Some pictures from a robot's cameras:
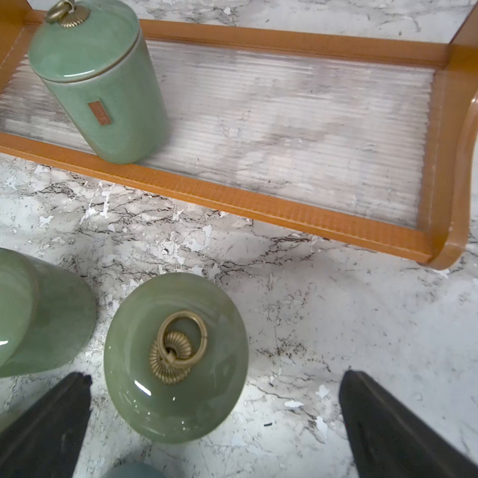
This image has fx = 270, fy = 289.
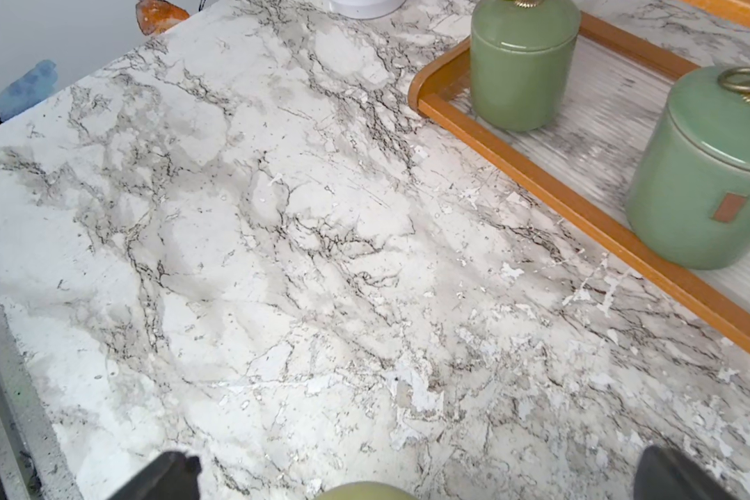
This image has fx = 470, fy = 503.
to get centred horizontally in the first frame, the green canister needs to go right.
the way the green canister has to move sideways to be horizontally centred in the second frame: left.
